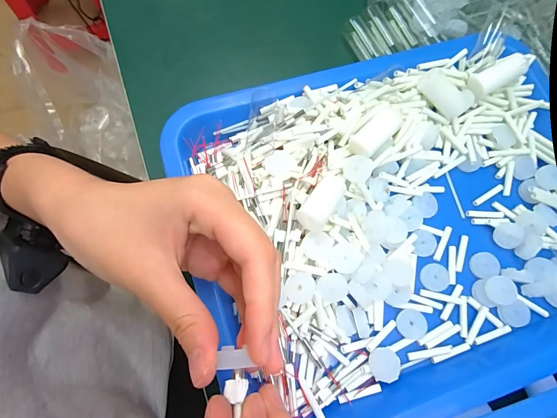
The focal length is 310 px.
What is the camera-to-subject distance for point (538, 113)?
26.5 cm

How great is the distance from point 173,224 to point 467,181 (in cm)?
24.8

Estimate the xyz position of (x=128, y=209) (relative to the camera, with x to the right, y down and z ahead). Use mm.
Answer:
(-70, 0, 143)

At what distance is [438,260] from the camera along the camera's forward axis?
0.245 m

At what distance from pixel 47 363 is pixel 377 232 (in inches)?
11.28

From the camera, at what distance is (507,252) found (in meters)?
0.251

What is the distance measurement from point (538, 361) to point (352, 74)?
26.1cm

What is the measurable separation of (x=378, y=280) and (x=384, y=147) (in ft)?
0.334

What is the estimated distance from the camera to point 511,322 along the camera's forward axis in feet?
0.764

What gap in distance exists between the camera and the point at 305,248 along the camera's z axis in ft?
0.721

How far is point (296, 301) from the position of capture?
8.42 inches

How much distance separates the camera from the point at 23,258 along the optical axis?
205mm

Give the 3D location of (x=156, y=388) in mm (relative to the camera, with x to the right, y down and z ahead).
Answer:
(-150, 220, 380)

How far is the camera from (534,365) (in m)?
0.224

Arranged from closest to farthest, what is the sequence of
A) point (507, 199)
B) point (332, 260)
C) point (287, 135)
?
1. point (332, 260)
2. point (287, 135)
3. point (507, 199)

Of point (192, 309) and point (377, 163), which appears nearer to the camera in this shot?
point (192, 309)

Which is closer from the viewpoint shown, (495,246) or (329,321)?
(329,321)

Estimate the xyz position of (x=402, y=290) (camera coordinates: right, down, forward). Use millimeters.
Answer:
(92, 60, 230)

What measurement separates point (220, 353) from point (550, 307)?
0.261 meters

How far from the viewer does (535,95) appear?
0.266m

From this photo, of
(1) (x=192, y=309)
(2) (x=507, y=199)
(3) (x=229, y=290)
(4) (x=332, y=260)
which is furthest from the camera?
(2) (x=507, y=199)

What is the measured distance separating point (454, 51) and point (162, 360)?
1.512ft

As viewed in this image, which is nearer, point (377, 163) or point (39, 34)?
point (377, 163)
